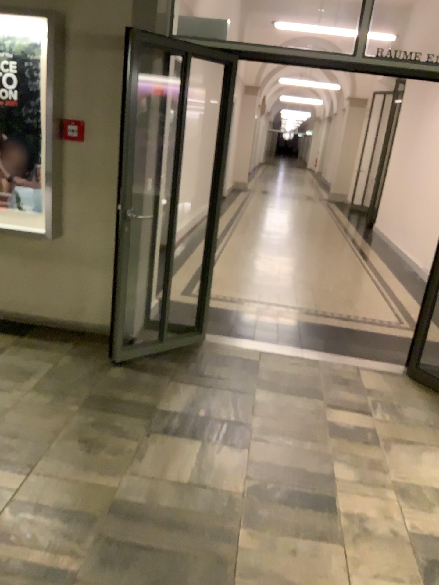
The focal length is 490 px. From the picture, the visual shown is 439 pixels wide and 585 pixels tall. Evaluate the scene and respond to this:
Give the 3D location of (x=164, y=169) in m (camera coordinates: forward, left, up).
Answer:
(3.75, 0.41, 0.89)

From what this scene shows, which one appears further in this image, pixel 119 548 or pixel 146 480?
pixel 146 480

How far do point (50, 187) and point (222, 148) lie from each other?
1.24 meters

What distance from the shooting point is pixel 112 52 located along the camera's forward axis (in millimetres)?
3260

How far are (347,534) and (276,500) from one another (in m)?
0.34

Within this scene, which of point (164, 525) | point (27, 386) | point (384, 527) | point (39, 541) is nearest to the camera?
point (39, 541)

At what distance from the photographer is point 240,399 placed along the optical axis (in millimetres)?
3146

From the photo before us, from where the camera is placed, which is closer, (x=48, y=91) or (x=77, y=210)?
(x=48, y=91)

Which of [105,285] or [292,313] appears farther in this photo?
[292,313]

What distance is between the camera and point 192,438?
2.70 m

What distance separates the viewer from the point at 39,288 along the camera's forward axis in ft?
12.5

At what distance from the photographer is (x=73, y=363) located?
3.35 meters

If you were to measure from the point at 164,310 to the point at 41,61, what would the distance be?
6.20 ft

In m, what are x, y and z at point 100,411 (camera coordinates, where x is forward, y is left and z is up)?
(2.84, 0.68, -0.73)

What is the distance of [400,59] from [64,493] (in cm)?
326

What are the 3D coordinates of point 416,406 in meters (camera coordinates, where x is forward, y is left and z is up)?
(3.31, -1.33, -0.81)

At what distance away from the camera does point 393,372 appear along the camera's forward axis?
12.4ft

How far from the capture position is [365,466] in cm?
265

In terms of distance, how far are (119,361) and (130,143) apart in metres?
1.45

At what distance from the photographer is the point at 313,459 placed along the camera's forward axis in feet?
8.69

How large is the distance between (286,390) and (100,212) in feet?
6.00

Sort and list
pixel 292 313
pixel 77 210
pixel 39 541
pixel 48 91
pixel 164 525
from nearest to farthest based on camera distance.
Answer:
1. pixel 39 541
2. pixel 164 525
3. pixel 48 91
4. pixel 77 210
5. pixel 292 313

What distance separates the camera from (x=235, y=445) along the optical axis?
2.69 m
